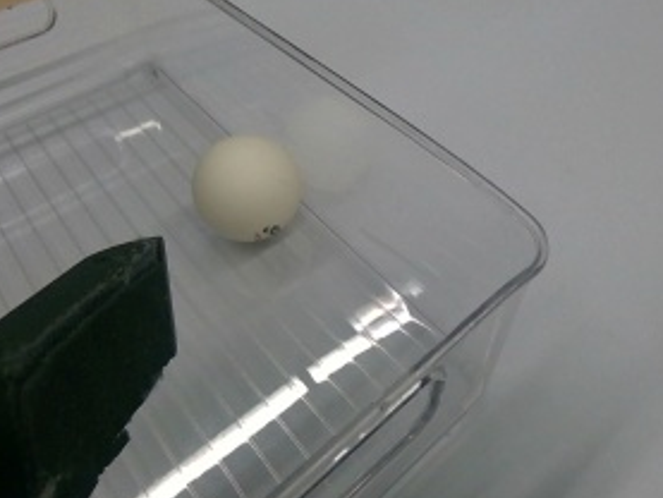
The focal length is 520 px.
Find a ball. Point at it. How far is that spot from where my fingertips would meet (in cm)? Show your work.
Where the fingertips would meet: at (424, 257), depth ≈ 11.4 cm
Ball: at (247, 187), depth ≈ 19.4 cm
Forward = object depth - fingertip depth = 19.4 - 11.4 = 8.0 cm
Right of the fingertips ≈ -5.9 cm
Down from the fingertips ≈ -2.1 cm
Total distance = √(forward² + right² + down²) = √(8.0² + (-5.9)² + (-2.1)²) = 10.2 cm
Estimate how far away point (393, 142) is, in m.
0.145
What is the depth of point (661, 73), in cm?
28.8
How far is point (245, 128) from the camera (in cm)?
26.3
